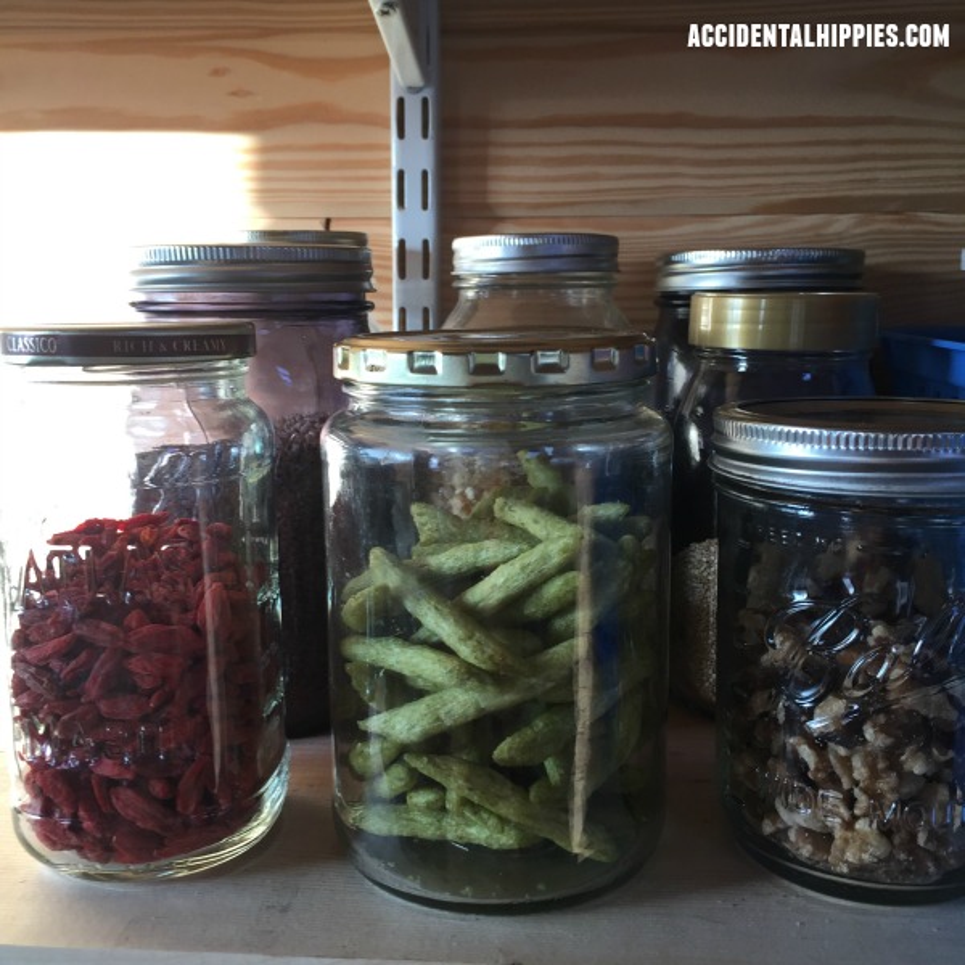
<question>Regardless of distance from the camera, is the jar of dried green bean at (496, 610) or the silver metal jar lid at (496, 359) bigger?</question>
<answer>the jar of dried green bean</answer>
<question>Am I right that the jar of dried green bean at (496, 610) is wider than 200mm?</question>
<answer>nope</answer>
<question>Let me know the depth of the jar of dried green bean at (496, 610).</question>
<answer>approx. 439mm</answer>
